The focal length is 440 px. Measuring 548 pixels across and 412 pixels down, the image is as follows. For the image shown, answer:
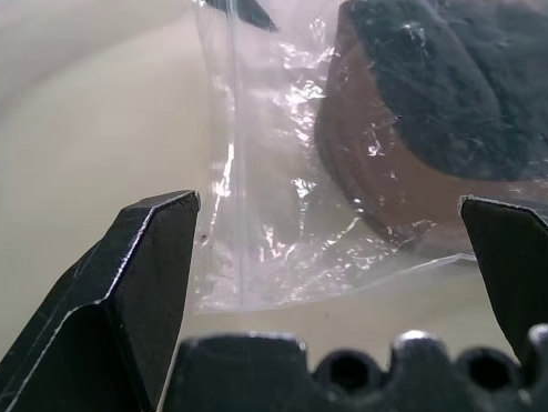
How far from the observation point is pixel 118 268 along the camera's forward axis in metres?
0.06

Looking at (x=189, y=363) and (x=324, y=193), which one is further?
(x=324, y=193)

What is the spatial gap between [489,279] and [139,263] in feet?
0.23

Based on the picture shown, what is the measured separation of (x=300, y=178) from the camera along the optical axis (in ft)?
0.64

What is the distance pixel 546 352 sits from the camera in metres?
0.05

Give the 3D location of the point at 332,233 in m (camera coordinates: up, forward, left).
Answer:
(-0.011, 0.177, -0.024)

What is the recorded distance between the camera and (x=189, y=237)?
0.10 meters

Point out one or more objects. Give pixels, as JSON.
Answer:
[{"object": "cap", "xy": [483, 109]}]

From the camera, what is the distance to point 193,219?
0.10 m

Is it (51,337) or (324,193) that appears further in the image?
(324,193)

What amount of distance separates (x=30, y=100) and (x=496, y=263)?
26.2cm

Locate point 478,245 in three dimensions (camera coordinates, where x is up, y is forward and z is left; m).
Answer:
(-0.009, 0.093, -0.044)

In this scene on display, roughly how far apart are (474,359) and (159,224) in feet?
0.17

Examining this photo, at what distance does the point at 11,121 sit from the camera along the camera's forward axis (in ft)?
0.81

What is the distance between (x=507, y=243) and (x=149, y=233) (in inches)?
2.56

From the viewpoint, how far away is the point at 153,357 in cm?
7.1

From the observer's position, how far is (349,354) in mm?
56
